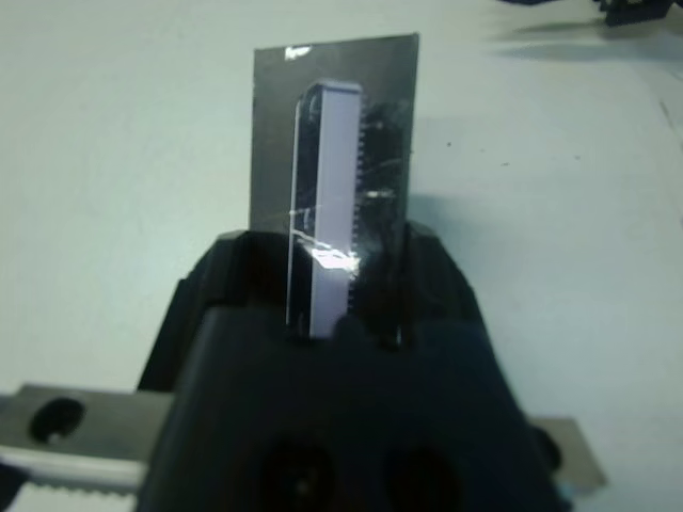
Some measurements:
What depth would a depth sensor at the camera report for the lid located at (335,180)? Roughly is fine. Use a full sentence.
From where the picture was taken, the lid located at (335,180) is about 4 in away.

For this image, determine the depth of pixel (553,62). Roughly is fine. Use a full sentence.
From where the picture was taken, pixel (553,62) is about 7 in away.

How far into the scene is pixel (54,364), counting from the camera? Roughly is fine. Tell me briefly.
Judging by eye, pixel (54,364) is 7 in from the camera.

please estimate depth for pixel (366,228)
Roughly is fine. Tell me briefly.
The photo places pixel (366,228) at a depth of 4 in.

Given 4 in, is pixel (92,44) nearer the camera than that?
no

